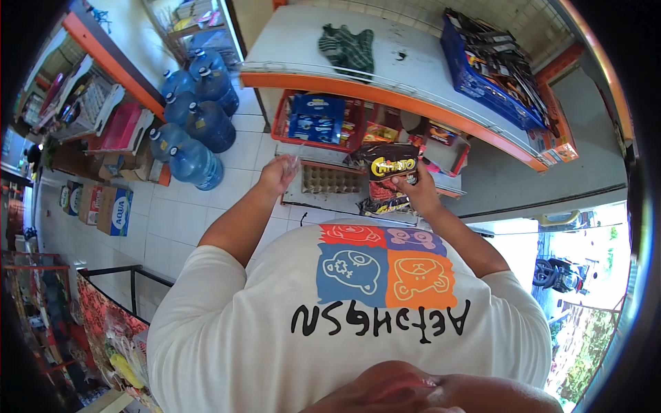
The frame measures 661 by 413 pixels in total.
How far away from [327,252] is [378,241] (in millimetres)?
68

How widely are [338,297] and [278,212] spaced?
1.194 meters

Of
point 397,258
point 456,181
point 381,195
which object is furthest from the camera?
point 456,181

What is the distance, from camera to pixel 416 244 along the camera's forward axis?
24.4cm

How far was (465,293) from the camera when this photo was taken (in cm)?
17.6

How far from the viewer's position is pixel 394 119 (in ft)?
2.748

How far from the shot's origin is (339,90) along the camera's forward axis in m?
0.336

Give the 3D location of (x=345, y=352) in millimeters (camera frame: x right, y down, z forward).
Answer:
(20, 117, 146)

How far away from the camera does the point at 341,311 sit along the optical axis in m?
0.176

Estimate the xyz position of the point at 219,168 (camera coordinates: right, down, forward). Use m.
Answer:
(-0.705, -0.296, 1.330)

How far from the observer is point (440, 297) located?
178 millimetres

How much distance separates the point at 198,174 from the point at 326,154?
81.8cm

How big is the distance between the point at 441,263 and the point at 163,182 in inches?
71.85

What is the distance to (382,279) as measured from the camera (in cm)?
20.1

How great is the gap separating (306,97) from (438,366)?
782 mm

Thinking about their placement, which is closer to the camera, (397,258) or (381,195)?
(397,258)

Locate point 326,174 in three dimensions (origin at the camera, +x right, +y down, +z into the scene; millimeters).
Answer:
(31, -220, 1258)

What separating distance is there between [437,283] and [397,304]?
0.053 meters

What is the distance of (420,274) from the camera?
0.200 meters

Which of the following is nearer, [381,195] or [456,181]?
[381,195]

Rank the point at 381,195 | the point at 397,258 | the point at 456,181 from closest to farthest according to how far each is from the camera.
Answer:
the point at 397,258 < the point at 381,195 < the point at 456,181

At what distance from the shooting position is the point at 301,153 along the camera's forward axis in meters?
0.831
